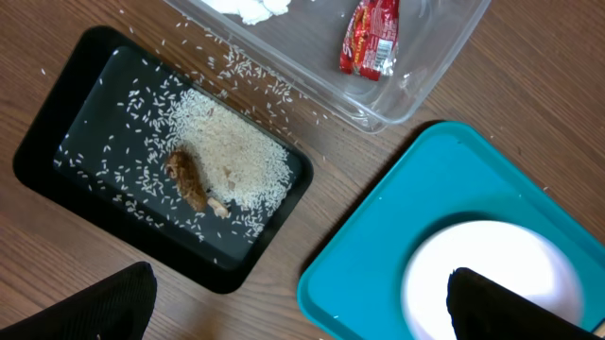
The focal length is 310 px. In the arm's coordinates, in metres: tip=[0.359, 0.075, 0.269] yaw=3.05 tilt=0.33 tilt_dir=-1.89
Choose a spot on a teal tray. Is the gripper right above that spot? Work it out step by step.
Teal tray: at (452, 183)
Where the gripper would land: (285, 169)
Error right in the image: about 0.206 m
Error up in the image: about -0.018 m
Image right, in the arm's axes = (cos(yaw), sin(yaw)) = (cos(3.05), sin(3.05)) = (-0.996, 0.091)
Image up, in the arm's axes = (-sin(yaw), cos(yaw)) = (-0.091, -0.996)
Move = error right * image right + error up * image up = 0.206 * (-0.996, 0.091) + (-0.018) * (-0.091, -0.996) = (-0.204, 0.037) m
Target = tip + move = (0.359, 0.075) + (-0.204, 0.037) = (0.155, 0.112) m
Length of the move = sqrt((-0.204)^2 + 0.037^2) = 0.207 m
Lined up (within 0.02 m)? 0.207 >= 0.02, so no
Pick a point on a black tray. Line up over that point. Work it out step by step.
Black tray: at (80, 114)
Where the gripper would land: (285, 169)
Error right in the image: about -0.229 m
Error up in the image: about 0.060 m
Image right, in the arm's axes = (cos(yaw), sin(yaw)) = (cos(3.05), sin(3.05)) = (-0.996, 0.091)
Image up, in the arm's axes = (-sin(yaw), cos(yaw)) = (-0.091, -0.996)
Move = error right * image right + error up * image up = -0.229 * (-0.996, 0.091) + 0.060 * (-0.091, -0.996) = (0.223, -0.081) m
Target = tip + move = (0.359, 0.075) + (0.223, -0.081) = (0.582, -0.006) m
Length of the move = sqrt(0.223^2 + (-0.081)^2) = 0.237 m
Lined up before moving (within 0.02 m)? 0.237 >= 0.02, so no
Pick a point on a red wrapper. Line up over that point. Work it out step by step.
Red wrapper: at (371, 38)
Where the gripper would land: (285, 169)
Error right in the image: about 0.087 m
Error up in the image: about 0.143 m
Image right, in the arm's axes = (cos(yaw), sin(yaw)) = (cos(3.05), sin(3.05)) = (-0.996, 0.091)
Image up, in the arm's axes = (-sin(yaw), cos(yaw)) = (-0.091, -0.996)
Move = error right * image right + error up * image up = 0.087 * (-0.996, 0.091) + 0.143 * (-0.091, -0.996) = (-0.100, -0.135) m
Target = tip + move = (0.359, 0.075) + (-0.100, -0.135) = (0.259, -0.060) m
Length of the move = sqrt((-0.100)^2 + (-0.135)^2) = 0.168 m
Lined up before moving (within 0.02 m)? 0.168 >= 0.02, so no
